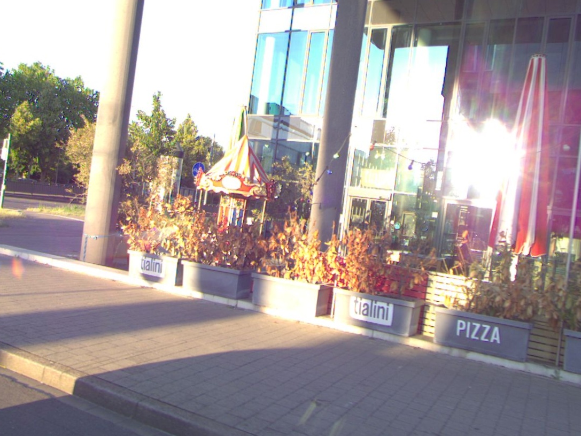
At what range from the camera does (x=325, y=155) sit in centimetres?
1045

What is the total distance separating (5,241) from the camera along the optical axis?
12.3 meters

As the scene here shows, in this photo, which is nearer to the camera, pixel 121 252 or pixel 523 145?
pixel 523 145

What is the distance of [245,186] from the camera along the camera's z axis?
9.80m

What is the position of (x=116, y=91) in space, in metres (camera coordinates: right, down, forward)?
(-3.28, -2.29, 9.74)

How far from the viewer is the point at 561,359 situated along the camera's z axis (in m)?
5.79

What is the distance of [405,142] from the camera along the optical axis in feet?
50.5

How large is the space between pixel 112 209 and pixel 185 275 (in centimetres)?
288

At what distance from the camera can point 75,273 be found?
8840 millimetres

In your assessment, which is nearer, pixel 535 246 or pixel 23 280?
pixel 23 280

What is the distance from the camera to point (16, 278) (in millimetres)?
7558

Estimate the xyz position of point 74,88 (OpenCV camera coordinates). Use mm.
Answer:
(-30667, -17747, 73179)

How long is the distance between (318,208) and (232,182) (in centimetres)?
181

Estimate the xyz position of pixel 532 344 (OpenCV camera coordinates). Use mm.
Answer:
(2719, 1370, 6115)

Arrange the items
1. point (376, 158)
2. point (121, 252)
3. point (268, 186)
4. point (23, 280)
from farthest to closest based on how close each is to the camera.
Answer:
point (376, 158), point (121, 252), point (268, 186), point (23, 280)

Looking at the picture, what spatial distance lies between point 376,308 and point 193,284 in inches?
109

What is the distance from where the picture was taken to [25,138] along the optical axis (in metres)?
50.2

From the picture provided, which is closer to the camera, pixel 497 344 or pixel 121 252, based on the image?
pixel 497 344

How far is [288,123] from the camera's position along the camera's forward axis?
17.0 meters

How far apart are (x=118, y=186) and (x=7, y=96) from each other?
68016mm

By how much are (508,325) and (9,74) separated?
255 feet

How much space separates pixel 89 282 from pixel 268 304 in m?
2.92

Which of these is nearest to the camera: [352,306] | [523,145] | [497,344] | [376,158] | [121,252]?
[497,344]
